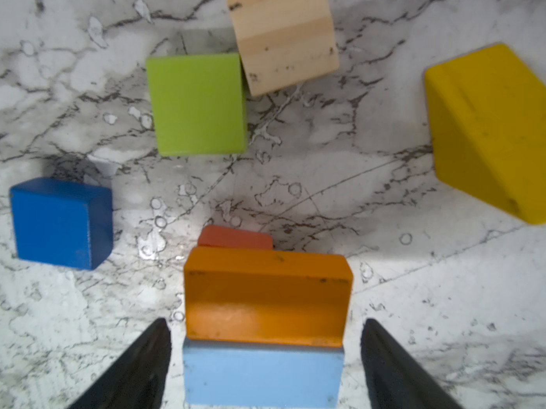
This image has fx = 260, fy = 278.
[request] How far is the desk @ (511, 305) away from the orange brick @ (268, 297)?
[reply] 12.1 cm
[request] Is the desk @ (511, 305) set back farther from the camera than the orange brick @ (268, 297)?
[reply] yes
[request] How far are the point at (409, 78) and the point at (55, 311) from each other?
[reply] 18.7 cm
